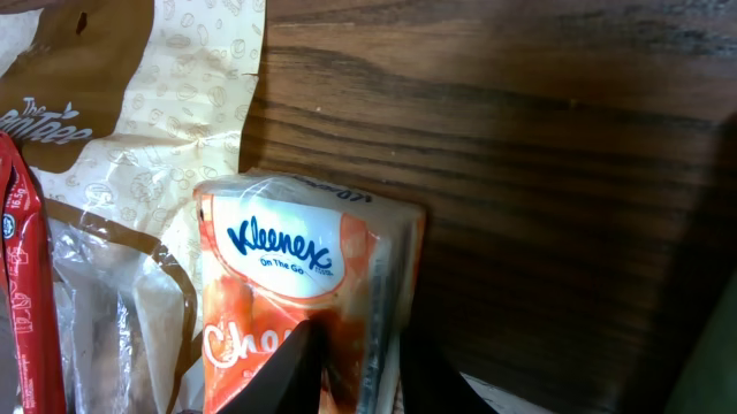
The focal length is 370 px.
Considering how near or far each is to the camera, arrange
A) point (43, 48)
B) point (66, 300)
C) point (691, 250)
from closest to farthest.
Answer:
point (691, 250) < point (66, 300) < point (43, 48)

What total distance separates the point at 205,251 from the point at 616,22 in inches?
3.88

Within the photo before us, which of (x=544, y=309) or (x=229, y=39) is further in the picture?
(x=229, y=39)

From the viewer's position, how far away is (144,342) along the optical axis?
124mm

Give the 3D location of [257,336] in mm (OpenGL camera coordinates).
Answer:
(-27, -33, -93)

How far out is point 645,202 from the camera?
68 mm

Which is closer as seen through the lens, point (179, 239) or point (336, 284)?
point (336, 284)

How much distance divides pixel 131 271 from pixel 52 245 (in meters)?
0.025

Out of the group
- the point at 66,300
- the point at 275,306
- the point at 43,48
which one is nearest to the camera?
the point at 275,306

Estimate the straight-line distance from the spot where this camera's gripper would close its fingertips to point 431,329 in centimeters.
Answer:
1.7

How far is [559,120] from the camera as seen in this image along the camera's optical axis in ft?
0.235

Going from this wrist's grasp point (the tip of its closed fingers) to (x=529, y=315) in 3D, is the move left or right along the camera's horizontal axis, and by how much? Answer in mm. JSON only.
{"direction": "right", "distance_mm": 37}

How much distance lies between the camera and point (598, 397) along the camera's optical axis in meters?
0.079

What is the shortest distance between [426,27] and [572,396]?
0.285ft

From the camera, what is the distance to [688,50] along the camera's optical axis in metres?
0.061

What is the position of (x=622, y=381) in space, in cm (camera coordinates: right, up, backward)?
(5.3, -3.6, -7.6)

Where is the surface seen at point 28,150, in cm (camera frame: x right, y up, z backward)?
(-9.9, 1.6, -10.9)

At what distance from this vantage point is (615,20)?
0.064 m

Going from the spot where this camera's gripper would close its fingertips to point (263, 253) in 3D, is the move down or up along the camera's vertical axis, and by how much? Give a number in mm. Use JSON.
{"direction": "up", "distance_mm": 24}

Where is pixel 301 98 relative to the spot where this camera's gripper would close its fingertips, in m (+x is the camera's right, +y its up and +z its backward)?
(-0.017, 0.063, -0.003)

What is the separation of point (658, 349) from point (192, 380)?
5.69 inches

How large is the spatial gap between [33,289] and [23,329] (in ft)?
0.046

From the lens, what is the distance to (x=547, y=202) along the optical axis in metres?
0.076

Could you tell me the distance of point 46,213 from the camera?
0.118m

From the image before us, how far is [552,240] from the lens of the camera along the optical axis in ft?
0.252

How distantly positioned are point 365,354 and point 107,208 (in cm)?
8.0

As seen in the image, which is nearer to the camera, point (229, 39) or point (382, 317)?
point (382, 317)
